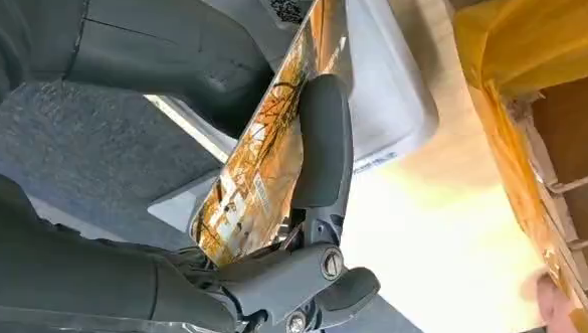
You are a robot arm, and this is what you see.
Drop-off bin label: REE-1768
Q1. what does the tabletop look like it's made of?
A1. It looks like light wood or a wood-effect laminate.

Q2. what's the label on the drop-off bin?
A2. REE-1768

Q3. At what distance from the camera does the point near (382, 76) appear?
A3. Approx. 17.0 cm

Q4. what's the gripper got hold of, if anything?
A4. a glossy orange, brown and white package

Q5. Calculate the distance from point (195, 175) to point (373, 322).
A5. Approx. 187.7 cm

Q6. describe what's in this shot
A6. A dark grey robot gripper is in view with a shiny patterned package, above a light tabletop with a pale plastic bin and an orange-edged open box nearby.

Q7. How far is it from the point near (382, 76) over to point (144, 130)?
A7. Approx. 111.5 cm

Q8. Which one is less deep in the scene, point (497, 126) or point (144, 169)?
A8. Point (497, 126)

